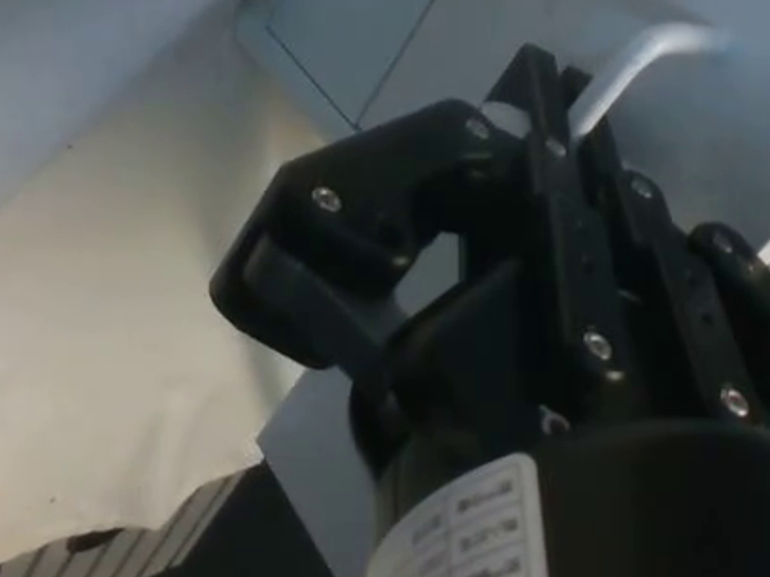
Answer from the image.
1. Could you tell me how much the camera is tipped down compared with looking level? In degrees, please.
22
